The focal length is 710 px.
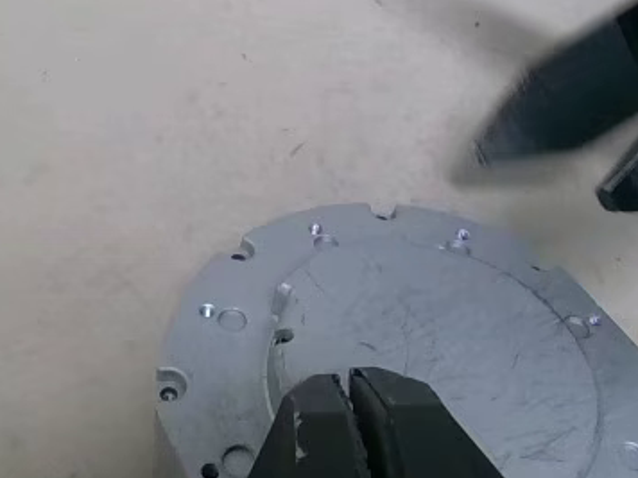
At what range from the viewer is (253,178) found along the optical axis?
0.19 meters

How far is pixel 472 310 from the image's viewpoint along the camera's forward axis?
133 millimetres

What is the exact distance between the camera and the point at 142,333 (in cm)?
14.7

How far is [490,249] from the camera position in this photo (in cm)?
14.7

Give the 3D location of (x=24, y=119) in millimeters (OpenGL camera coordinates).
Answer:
(-76, 31, -181)

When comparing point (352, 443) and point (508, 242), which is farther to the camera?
point (508, 242)

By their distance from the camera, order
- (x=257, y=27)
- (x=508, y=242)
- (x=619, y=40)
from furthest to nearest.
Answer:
(x=257, y=27), (x=619, y=40), (x=508, y=242)

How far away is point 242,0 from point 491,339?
16.3 cm

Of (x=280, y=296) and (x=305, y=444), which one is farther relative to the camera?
(x=280, y=296)

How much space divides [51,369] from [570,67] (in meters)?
0.15

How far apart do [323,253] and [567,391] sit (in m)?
0.05

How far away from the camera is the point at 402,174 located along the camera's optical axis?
0.675 ft

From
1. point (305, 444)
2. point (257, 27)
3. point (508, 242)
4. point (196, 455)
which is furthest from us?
point (257, 27)

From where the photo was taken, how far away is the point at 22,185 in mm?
166

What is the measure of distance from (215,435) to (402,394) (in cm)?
3.1

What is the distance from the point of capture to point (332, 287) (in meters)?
0.13

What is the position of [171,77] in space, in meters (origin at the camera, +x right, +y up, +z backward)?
(-0.043, 0.047, -0.208)

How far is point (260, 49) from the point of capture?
0.752 feet

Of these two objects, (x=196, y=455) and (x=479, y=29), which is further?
(x=479, y=29)

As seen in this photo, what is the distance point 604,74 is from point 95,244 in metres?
0.13

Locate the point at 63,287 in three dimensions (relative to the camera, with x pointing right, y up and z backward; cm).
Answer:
(-5.5, -1.0, -15.0)

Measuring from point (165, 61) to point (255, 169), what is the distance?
4.9 cm

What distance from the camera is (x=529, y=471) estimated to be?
109 millimetres
